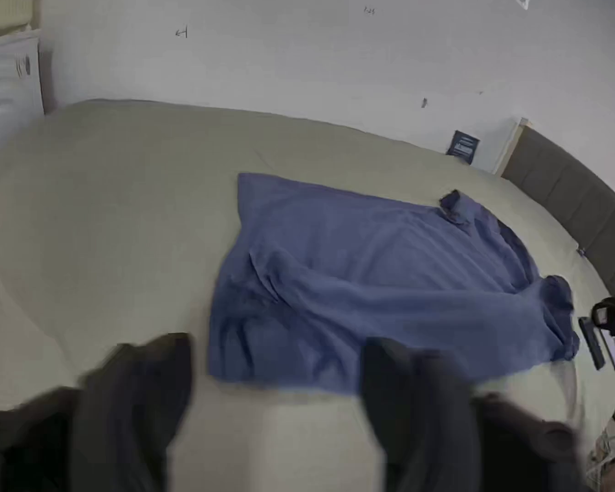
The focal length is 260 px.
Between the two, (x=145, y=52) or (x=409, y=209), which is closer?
(x=409, y=209)

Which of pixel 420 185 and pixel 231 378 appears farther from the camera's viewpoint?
pixel 420 185

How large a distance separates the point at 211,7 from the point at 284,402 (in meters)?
1.073

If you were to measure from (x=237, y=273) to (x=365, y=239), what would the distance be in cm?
19.3

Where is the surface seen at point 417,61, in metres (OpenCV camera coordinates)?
(0.463, -0.721, 0.810)

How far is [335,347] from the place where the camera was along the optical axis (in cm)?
24.8

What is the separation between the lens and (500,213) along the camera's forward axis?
67.1cm

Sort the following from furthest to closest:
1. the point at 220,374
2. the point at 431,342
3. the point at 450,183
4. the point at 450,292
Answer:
the point at 450,183, the point at 450,292, the point at 431,342, the point at 220,374

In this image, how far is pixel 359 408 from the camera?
0.689 feet

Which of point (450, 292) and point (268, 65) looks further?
point (268, 65)

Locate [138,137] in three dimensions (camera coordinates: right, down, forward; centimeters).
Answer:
(-39.1, -25.2, 48.5)

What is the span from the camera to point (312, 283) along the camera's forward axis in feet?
0.949

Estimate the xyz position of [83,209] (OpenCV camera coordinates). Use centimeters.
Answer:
(-32.6, -5.0, 28.2)

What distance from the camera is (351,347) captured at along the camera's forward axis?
252mm

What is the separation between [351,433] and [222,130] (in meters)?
0.682

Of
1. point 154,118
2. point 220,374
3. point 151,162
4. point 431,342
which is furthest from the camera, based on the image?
point 154,118

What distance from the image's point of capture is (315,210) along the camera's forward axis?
0.397 metres

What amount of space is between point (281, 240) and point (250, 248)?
43 millimetres

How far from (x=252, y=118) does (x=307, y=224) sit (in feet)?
1.830

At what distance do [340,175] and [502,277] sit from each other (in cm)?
39.0

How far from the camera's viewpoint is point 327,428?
19.1 centimetres

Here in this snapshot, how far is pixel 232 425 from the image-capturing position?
0.174 metres

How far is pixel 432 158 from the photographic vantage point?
35.05 inches
